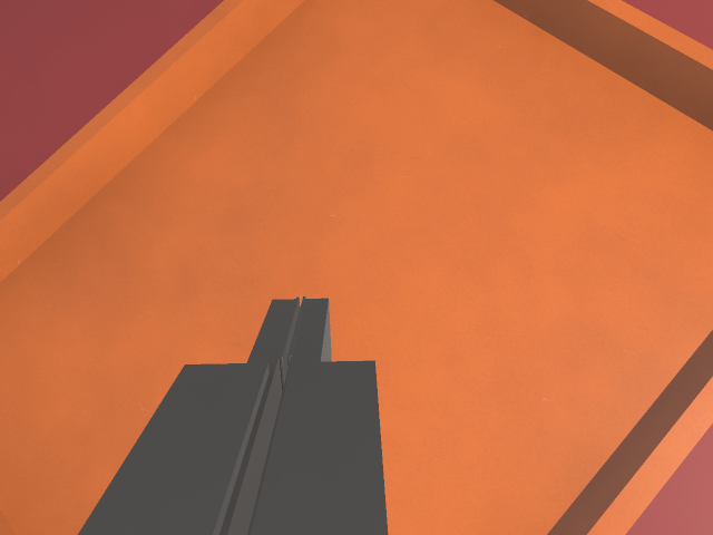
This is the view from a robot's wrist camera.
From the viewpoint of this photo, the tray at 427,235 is 0.16m away.
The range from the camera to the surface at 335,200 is 0.17m.
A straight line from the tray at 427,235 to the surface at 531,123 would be 0.06m long.
